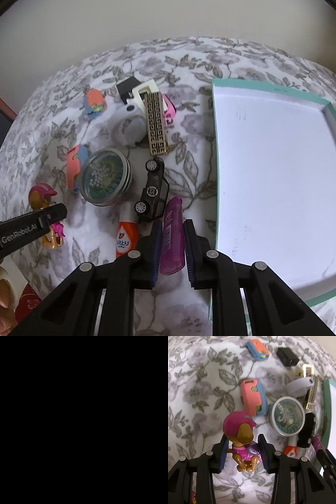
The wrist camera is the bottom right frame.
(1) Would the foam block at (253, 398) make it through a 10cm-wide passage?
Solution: yes
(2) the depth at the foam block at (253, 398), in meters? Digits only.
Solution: 0.156
